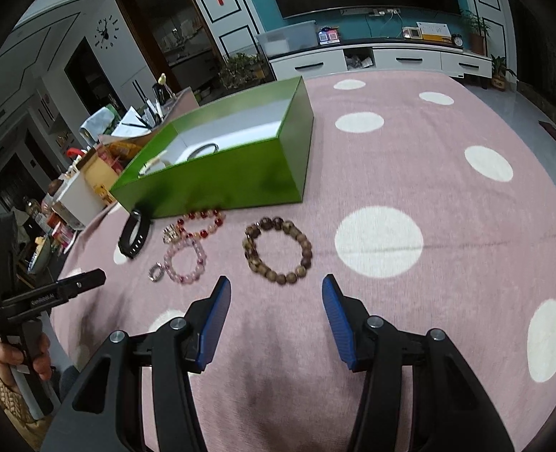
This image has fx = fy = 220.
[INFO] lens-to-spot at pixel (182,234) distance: 9 in
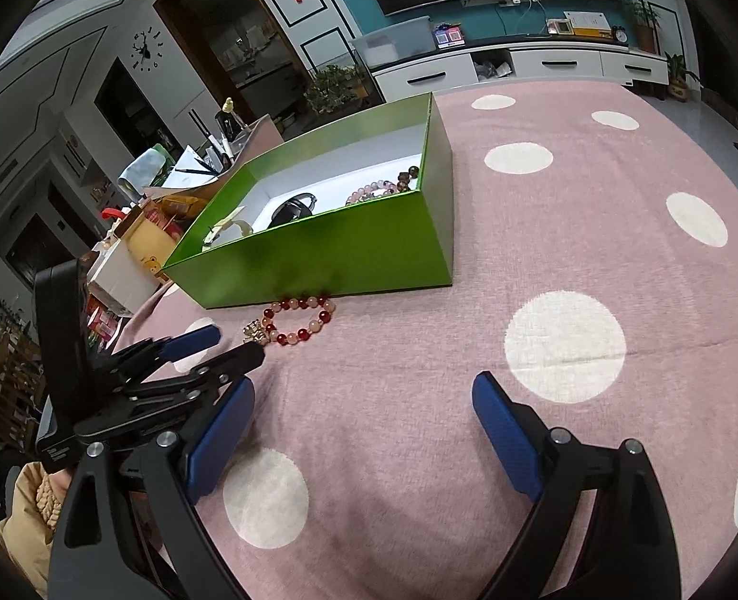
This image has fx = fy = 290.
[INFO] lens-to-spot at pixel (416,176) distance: 11 in
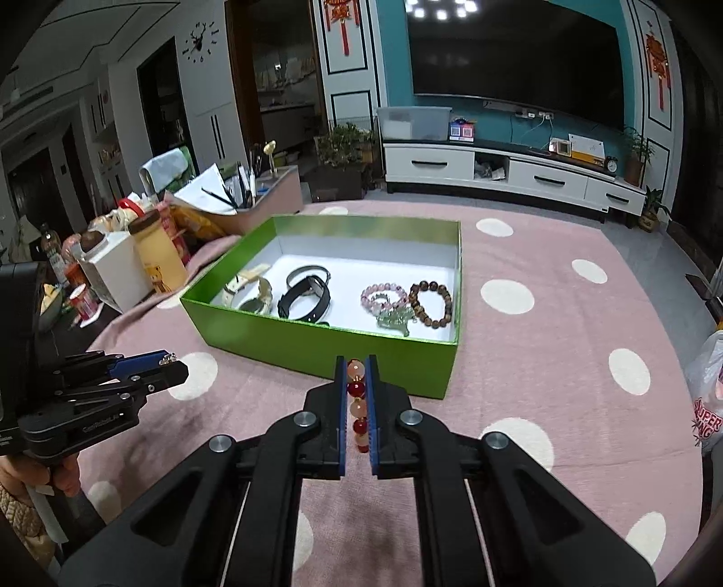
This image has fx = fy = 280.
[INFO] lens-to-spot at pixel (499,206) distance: 62 in
